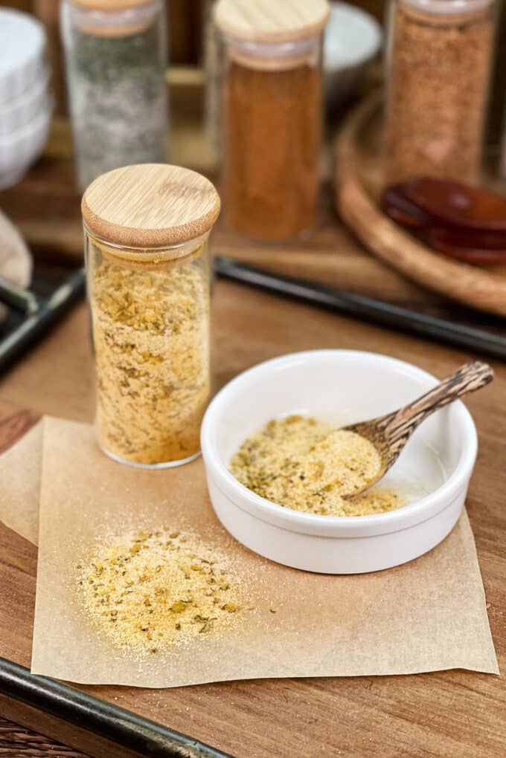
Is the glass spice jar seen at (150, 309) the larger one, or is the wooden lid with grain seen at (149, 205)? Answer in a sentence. When sizing up the glass spice jar seen at (150, 309) and the wooden lid with grain seen at (149, 205), the larger one is the glass spice jar.
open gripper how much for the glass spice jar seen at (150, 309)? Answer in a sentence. The real width of the glass spice jar seen at (150, 309) is roughly 4.6 cm.
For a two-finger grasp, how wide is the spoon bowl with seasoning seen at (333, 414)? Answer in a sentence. Edge to edge, the spoon bowl with seasoning seen at (333, 414) spans 11.0 cm.
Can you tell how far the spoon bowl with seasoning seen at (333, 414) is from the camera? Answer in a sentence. The camera is separated from the spoon bowl with seasoning seen at (333, 414) by 68.5 cm.
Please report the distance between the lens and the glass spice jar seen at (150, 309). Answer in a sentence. The glass spice jar seen at (150, 309) has a depth from the camera of 61.8 cm.
